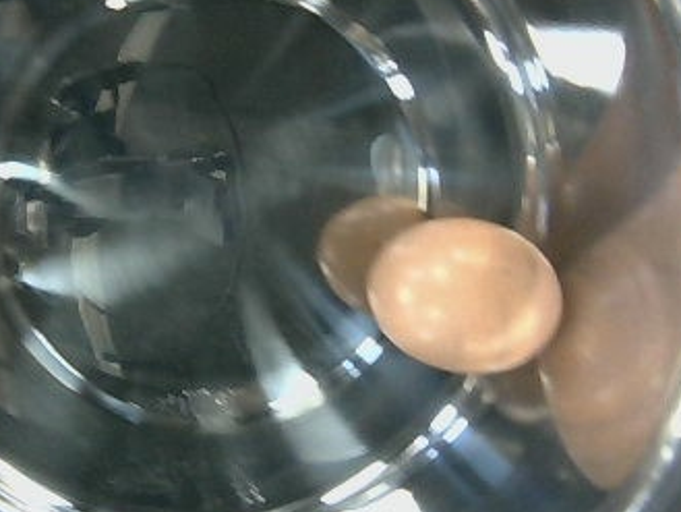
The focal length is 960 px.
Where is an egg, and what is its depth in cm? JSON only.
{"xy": [464, 293], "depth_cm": 24.7}
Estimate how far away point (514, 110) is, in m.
0.27
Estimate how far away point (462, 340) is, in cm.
24.9
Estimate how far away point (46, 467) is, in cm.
26.8
